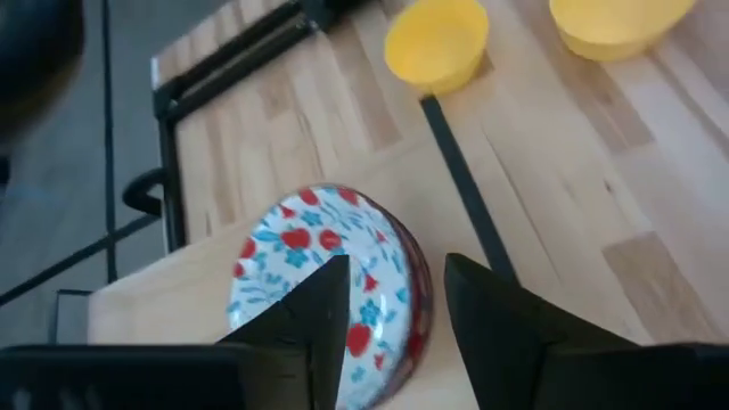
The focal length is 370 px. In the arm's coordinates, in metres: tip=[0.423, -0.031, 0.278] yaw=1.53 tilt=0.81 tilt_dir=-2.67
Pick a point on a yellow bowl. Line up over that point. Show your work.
Yellow bowl: pixel (439, 32)
Spot straight below the gripper: (519, 316)
Gap right in the image ≈ -0.042 m
Gap up in the image ≈ 0.328 m
Image right, in the arm's axes = (cos(yaw), sin(yaw)) = (cos(1.53), sin(1.53)) = (0.041, 0.999)
Image up, in the arm's axes = (-sin(yaw), cos(yaw)) = (-0.999, 0.041)
Move = gap right × image right + gap up × image up = -0.042 × (0.041, 0.999) + 0.328 × (-0.999, 0.041) = (-0.329, -0.029) m
Goal = tip + move = (0.423, -0.031) + (-0.329, -0.029) = (0.094, -0.060) m
Distance to move = √((-0.329)² + (-0.029)²) = 0.330 m
Lined up before the move (within 0.02 m)? 0.330 ≥ 0.02, so no
